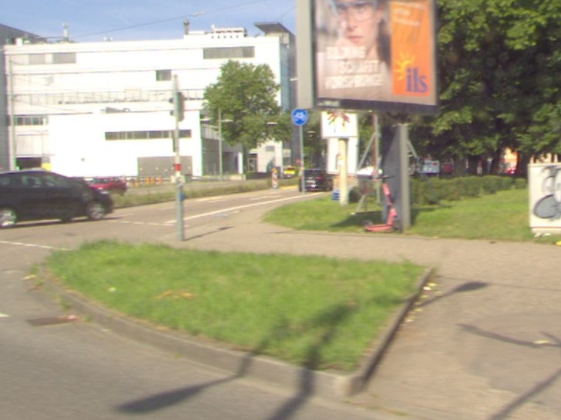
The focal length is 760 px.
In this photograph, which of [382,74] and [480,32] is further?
[480,32]

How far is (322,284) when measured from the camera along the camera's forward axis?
27.6ft

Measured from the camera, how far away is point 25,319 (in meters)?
8.94

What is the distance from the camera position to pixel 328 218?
780 inches

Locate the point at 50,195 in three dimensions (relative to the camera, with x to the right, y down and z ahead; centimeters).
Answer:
(-656, -44, 2380)

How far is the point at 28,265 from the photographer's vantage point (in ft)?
46.3

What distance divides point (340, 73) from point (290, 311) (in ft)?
29.2

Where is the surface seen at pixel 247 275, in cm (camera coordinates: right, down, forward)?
(-35, 74, 927)

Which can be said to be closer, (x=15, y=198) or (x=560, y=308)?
(x=560, y=308)

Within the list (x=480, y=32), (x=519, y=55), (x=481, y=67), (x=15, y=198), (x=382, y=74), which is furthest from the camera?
(x=481, y=67)

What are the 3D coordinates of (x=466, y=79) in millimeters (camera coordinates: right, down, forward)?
(10809, -7314, 42659)

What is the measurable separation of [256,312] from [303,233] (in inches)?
387

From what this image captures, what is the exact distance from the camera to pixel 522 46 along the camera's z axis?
36.8 meters

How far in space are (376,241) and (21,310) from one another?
687 cm

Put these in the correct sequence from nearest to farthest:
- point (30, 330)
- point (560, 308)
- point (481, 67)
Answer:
point (560, 308) → point (30, 330) → point (481, 67)

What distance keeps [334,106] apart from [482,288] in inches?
271

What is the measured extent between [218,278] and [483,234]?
6.26 meters

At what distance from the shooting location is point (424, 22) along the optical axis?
16.6 meters

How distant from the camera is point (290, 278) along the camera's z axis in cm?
916

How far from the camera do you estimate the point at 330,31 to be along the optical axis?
15.0 m

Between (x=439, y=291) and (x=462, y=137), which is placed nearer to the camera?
(x=439, y=291)

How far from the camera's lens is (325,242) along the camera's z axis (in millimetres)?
14964

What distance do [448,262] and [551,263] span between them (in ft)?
5.00
